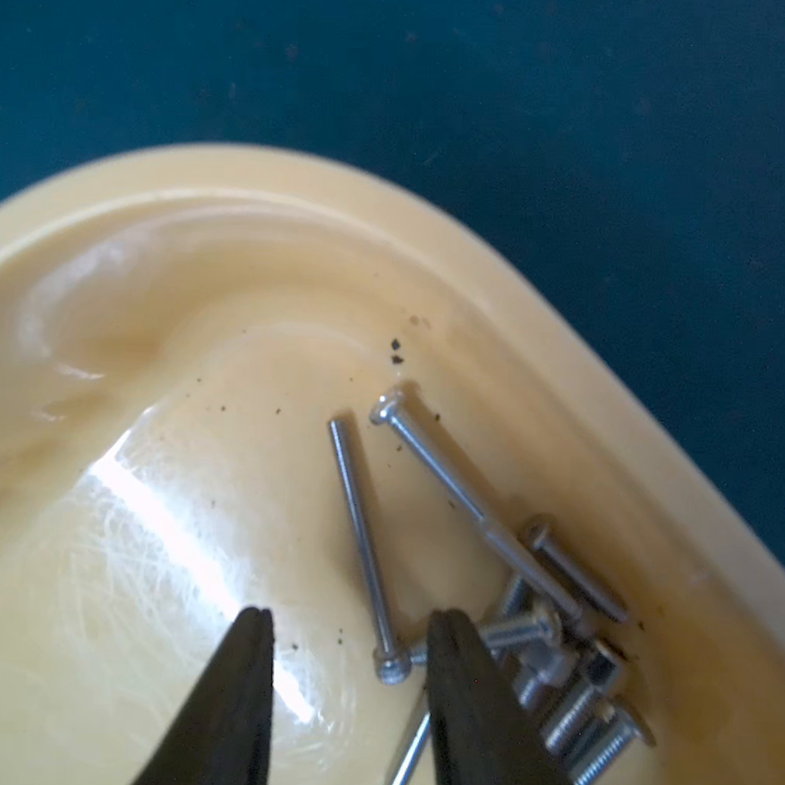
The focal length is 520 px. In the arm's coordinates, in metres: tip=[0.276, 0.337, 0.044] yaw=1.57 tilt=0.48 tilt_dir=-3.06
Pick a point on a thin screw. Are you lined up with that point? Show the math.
Thin screw: at (536, 535)
Where the gripper would land: (342, 574)
Error right in the picture ≈ 0.045 m
Error up in the picture ≈ 0.011 m
Picture right, in the arm's axes = (cos(yaw), sin(yaw)) = (cos(1.57), sin(1.57)) = (0.001, 1.000)
Picture up, in the arm's axes = (-sin(yaw), cos(yaw)) = (-1.000, 0.001)
Move = error right × picture right + error up × picture up = 0.045 × (0.001, 1.000) + 0.011 × (-1.000, 0.001) = (-0.011, 0.045) m
Goal = tip + move = (0.276, 0.337) + (-0.011, 0.045) = (0.265, 0.382) m
Length of the move = √((-0.011)² + 0.045²) = 0.046 m
Lined up (within 0.02 m)? 0.046 ≥ 0.02, so no
